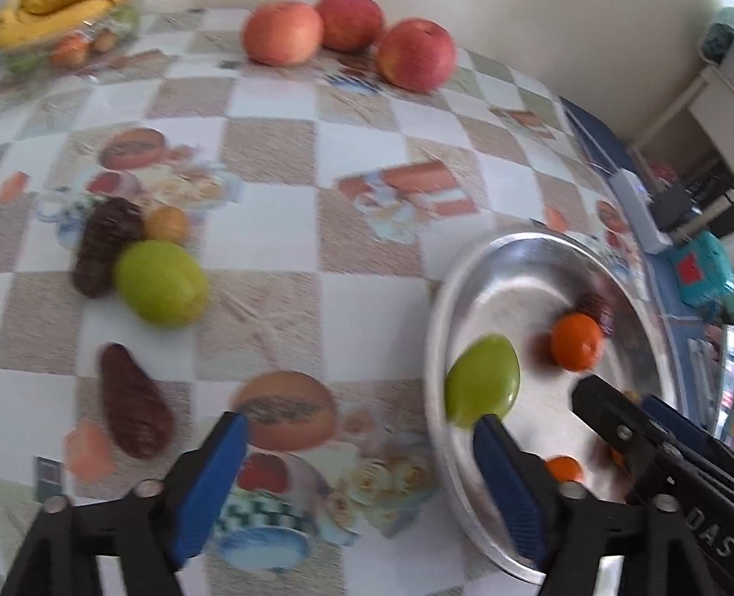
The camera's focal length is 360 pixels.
Compute the depth of point (375, 311) in camera coordinates. Answer in cm. -> approximately 20.0 cm
Depth comparison between point (378, 183) and point (246, 265): which is farther? -> point (378, 183)
Estimate the distance between the camera and point (288, 528). Answer in cm. -> approximately 13.9 cm
Could you estimate how far point (582, 272) is from the camera, in cm? -> approximately 24.5 cm
